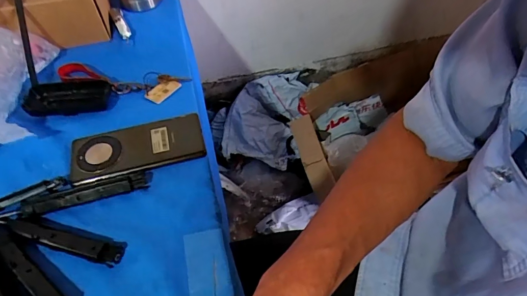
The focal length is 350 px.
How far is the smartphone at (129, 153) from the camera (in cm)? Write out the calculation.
Opposite edges: (69, 165), (202, 135)
Actual span across the line of sight ≈ 17.5 cm
Apparent span = √((202 − 69)² + (165 − 135)²) = 136 px
Depth = focal length × actual span ÷ apparent span = 350 × 17.5 ÷ 136 = 45.0 cm
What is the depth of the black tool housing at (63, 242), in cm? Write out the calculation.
Opposite edges: (0, 220), (122, 257)
Actual span across the line of sight ≈ 13.7 cm
Apparent span = √((122 − 0)² + (257 − 220)²) = 127 px
Depth = focal length × actual span ÷ apparent span = 350 × 13.7 ÷ 127 = 37.8 cm
